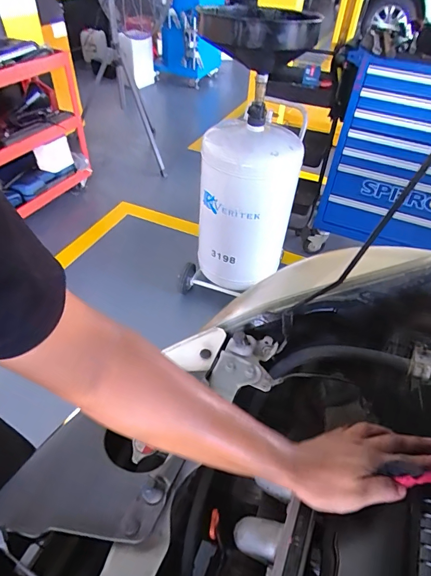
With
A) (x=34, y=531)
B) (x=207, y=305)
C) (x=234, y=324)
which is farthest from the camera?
(x=207, y=305)

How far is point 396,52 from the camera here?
123.1 centimetres

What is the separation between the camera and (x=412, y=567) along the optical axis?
360 millimetres

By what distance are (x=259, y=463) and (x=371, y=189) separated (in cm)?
146.1

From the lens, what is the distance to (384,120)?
1.370 metres

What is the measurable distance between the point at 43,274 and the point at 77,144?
7.529ft

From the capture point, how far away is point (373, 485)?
0.379 m

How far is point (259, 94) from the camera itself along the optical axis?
4.056 ft

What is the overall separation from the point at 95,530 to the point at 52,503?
0.232 feet

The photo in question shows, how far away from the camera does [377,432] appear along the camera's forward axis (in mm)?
451

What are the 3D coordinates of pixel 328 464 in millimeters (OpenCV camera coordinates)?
(120, 186, 390)

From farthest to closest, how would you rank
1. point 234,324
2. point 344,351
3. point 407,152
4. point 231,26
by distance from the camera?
point 407,152, point 231,26, point 234,324, point 344,351

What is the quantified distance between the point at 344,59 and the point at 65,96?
1477mm

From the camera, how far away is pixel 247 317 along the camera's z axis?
2.178 ft

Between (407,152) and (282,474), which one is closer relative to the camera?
(282,474)

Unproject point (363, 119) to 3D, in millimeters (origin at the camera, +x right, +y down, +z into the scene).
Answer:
(564, -642, 1393)

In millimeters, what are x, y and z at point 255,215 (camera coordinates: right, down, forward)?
(143, -261, 1325)

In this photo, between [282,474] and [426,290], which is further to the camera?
[426,290]

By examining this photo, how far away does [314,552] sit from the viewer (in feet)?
1.352

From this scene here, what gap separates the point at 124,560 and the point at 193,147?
258.5cm

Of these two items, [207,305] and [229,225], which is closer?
[229,225]

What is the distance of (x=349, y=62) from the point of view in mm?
1331

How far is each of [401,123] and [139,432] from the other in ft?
4.715
